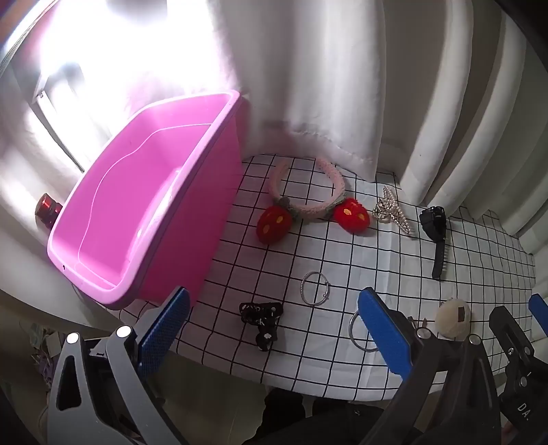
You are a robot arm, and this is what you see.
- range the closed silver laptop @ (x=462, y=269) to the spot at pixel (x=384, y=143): not in this picture
